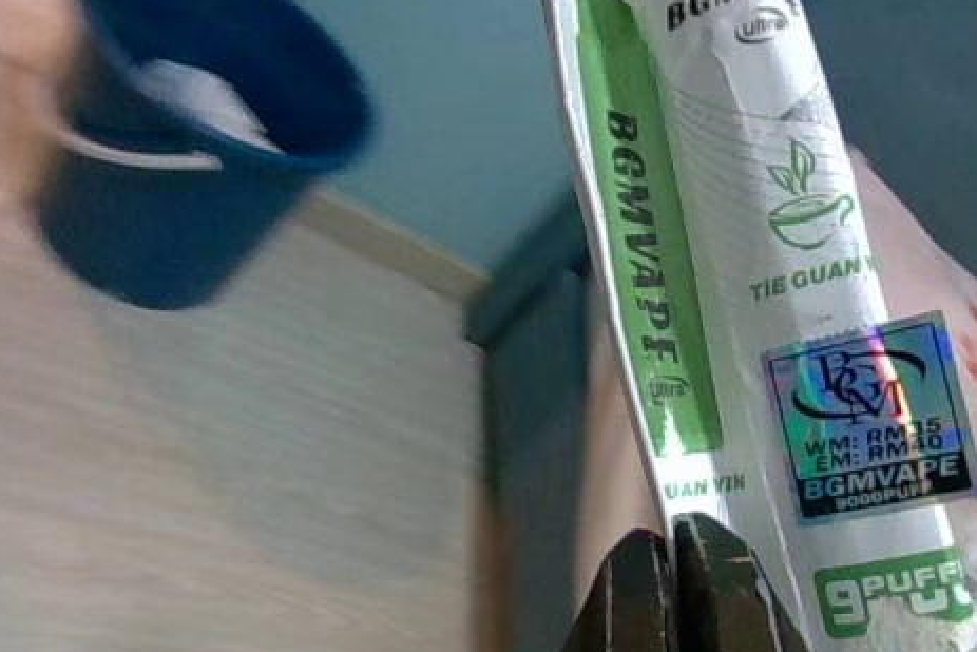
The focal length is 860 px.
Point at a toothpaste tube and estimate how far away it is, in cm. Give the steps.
Pixel: (800, 416)
Edges: (615, 328), (874, 259)
Apparent size = √((874 - 615)² + (328 - 259)²) = 268 px
True size ≈ 3.9 cm
Depth = focal length · true size / apparent size = 860 · 3.9 / 268 = 12.5 cm
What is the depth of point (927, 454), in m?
0.115
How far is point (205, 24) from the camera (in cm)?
93.7
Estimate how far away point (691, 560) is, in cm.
10.8
